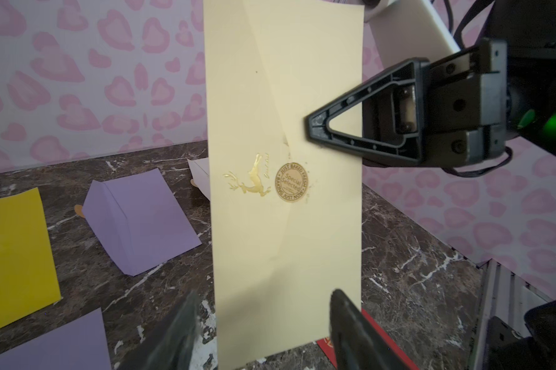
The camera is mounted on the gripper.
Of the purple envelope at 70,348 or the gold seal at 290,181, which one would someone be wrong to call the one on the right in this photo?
The purple envelope
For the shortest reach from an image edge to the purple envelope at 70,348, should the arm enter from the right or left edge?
Left
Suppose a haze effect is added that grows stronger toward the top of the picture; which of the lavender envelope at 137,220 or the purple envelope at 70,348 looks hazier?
The lavender envelope
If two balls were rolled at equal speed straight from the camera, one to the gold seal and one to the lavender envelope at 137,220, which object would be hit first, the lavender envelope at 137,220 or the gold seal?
The gold seal
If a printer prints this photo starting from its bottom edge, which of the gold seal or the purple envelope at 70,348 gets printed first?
The purple envelope
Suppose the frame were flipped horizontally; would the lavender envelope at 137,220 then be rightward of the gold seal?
Yes
